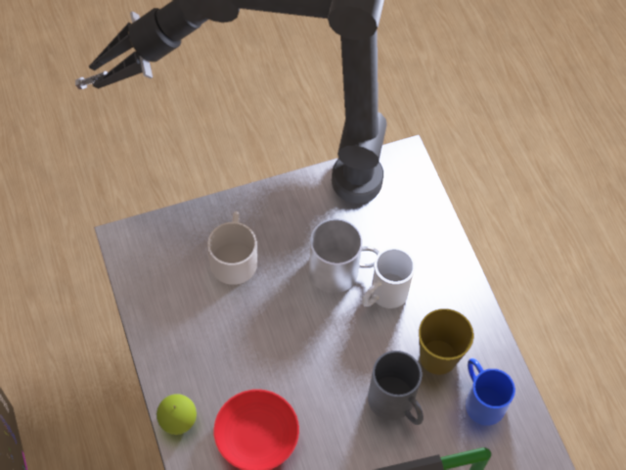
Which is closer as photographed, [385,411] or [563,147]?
[385,411]

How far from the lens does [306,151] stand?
9.608ft

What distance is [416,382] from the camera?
179.3 centimetres

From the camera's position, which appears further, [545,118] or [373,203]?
[545,118]

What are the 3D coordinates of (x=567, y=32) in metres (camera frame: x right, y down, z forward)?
(0.728, -0.577, 3.144)

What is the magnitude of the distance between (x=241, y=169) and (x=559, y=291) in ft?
2.877

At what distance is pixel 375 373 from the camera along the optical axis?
5.898 ft

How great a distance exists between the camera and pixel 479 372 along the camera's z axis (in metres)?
1.795

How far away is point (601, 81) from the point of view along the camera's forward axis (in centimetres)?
306.5

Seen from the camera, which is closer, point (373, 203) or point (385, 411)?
point (385, 411)

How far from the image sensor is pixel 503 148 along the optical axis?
2.950 meters

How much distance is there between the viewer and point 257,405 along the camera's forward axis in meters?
1.822

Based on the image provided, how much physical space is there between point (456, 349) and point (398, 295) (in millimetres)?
134

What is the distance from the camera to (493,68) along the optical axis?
3077 millimetres

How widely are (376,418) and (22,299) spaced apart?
1206 millimetres

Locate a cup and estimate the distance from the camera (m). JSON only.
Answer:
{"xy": [444, 340], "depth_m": 1.888}

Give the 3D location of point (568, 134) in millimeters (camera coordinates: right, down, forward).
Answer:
(692, -271, 2977)

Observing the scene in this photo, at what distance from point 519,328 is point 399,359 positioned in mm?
982
